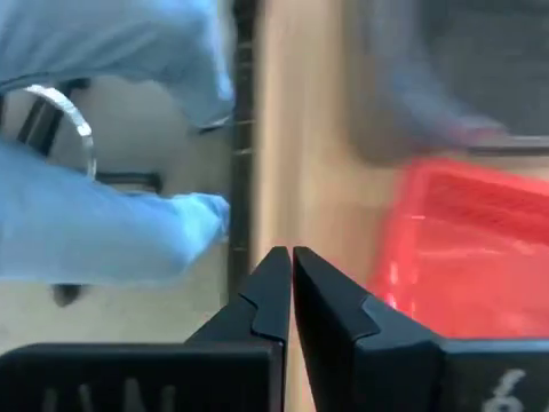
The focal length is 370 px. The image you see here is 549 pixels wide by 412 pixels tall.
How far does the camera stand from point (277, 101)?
0.803ft

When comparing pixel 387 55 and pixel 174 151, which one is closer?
pixel 387 55

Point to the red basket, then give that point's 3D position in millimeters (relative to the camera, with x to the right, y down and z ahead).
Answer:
(494, 252), at (131, 27, 222)

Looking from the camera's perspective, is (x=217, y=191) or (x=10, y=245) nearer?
(x=10, y=245)

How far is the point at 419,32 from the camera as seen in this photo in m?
0.233

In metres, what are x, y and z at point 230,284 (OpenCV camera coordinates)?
(-0.028, 0.050, 0.236)

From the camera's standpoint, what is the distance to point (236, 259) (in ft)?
0.776

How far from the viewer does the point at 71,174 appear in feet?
1.612

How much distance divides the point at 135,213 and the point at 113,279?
0.303 feet

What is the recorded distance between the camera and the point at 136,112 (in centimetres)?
108.1

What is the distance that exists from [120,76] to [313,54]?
1.298 feet

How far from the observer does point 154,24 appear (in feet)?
1.558

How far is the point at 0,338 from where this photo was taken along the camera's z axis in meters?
1.075

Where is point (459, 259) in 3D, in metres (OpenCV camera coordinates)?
(0.110, 0.032, 0.223)

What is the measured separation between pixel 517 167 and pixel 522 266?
0.195 ft

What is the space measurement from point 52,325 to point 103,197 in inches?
32.00

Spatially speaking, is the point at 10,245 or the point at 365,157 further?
the point at 10,245

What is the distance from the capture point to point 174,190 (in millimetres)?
1064
